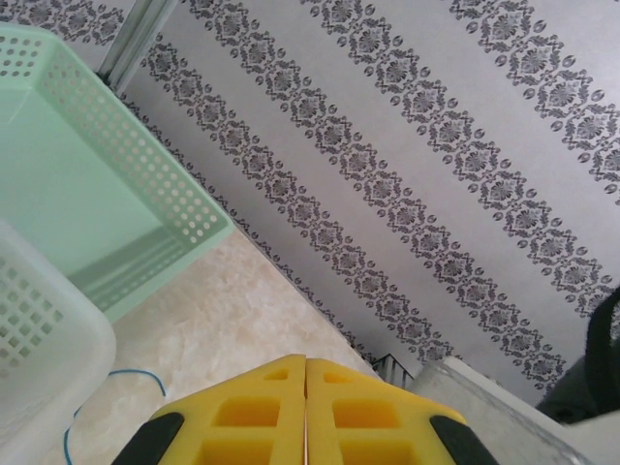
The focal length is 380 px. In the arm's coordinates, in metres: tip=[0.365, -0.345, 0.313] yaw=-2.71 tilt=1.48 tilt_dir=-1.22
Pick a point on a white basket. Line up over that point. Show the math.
White basket: at (39, 329)
Where the gripper would land: below the image
Error right in the image: about -0.059 m
Error up in the image: about 0.124 m
Image right, in the arm's axes = (cos(yaw), sin(yaw)) = (cos(-2.71), sin(-2.71)) = (-0.908, -0.418)
Image up, in the arm's axes = (-sin(yaw), cos(yaw)) = (0.418, -0.908)
Move = error right * image right + error up * image up = -0.059 * (-0.908, -0.418) + 0.124 * (0.418, -0.908) = (0.105, -0.088) m
Target = tip + move = (0.365, -0.345) + (0.105, -0.088) = (0.470, -0.433) m
Distance to move = sqrt(0.105^2 + (-0.088)^2) = 0.137 m
Already lined up (within 0.02 m)? 0.137 >= 0.02, so no
